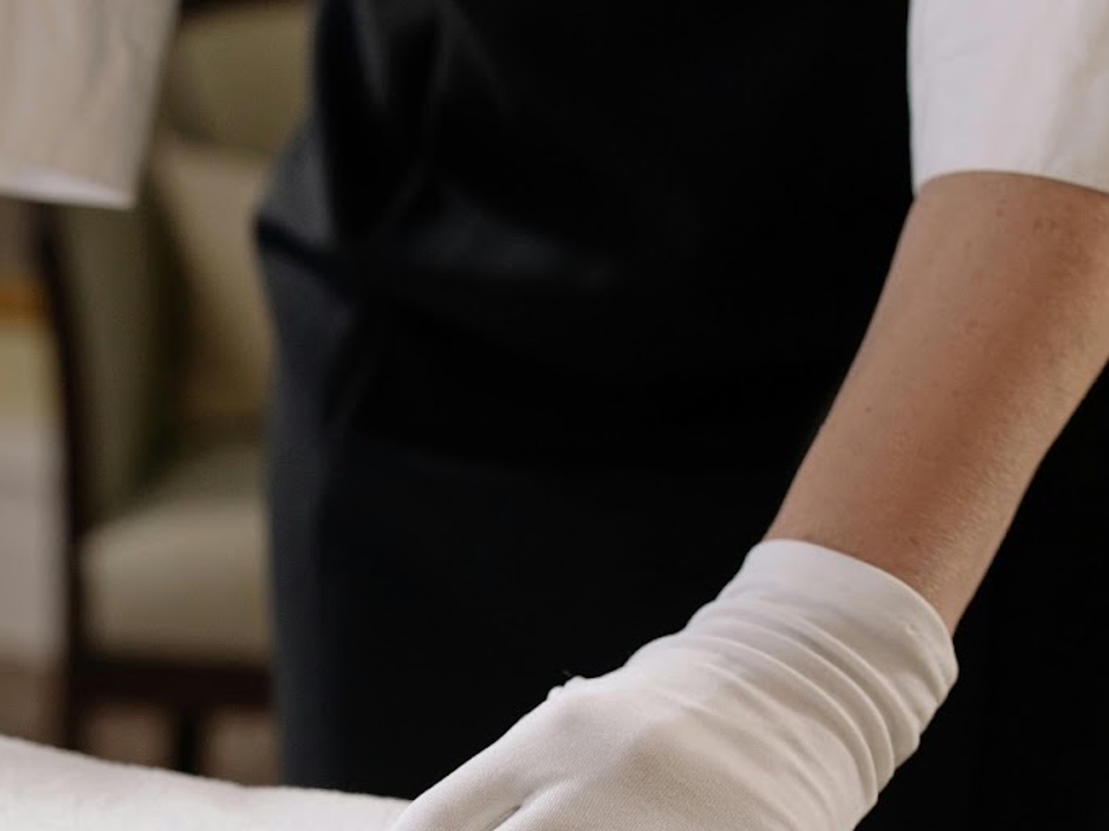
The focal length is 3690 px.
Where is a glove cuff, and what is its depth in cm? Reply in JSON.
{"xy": [841, 644], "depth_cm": 107.2}
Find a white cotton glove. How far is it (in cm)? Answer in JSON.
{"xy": [646, 807], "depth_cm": 101.0}
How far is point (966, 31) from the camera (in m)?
1.13
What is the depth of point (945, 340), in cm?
108.7
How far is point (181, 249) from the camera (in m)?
2.95
